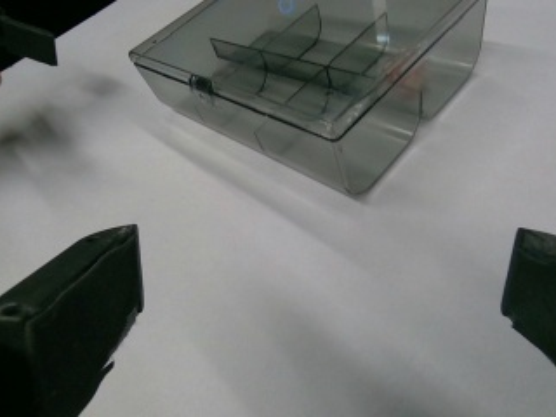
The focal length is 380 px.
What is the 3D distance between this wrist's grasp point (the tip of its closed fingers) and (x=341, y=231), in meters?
0.071

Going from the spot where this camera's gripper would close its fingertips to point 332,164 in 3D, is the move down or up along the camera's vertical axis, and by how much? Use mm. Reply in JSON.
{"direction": "up", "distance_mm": 27}

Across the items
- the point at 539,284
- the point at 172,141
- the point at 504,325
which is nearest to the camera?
the point at 539,284

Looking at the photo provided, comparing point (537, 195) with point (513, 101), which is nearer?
point (537, 195)

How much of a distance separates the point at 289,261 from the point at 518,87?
154mm

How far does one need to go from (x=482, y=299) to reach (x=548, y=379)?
0.103 ft

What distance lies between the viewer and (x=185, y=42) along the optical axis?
10.90 inches

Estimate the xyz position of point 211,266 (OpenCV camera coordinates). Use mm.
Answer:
(-34, 29, 192)

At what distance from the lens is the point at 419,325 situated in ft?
0.469

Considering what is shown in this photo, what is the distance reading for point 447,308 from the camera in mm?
144

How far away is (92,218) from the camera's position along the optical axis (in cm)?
24.7

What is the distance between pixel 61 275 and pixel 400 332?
121 mm

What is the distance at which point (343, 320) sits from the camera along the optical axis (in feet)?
0.505

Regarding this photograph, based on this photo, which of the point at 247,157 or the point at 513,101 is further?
the point at 247,157

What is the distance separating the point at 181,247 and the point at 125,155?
112mm

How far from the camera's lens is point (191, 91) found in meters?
0.223

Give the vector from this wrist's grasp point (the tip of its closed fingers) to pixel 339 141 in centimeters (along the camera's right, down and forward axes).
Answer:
(1.5, -3.4, 4.3)

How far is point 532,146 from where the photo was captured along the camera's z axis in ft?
0.572

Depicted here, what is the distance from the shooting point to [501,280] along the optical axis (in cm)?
14.3

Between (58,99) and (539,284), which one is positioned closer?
(539,284)

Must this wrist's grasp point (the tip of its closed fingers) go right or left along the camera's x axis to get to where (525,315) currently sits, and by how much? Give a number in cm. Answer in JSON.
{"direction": "right", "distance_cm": 4.3}

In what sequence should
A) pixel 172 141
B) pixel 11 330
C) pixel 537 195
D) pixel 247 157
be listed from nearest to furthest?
pixel 11 330 → pixel 537 195 → pixel 247 157 → pixel 172 141

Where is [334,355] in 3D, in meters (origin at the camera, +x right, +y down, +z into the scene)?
(0.022, 0.057, 0.147)

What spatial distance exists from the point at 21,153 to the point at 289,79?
251 mm

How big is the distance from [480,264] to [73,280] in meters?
0.144

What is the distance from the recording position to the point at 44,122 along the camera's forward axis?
0.360 metres

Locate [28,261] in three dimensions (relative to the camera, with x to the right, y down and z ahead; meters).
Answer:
(-0.159, 0.034, 0.241)
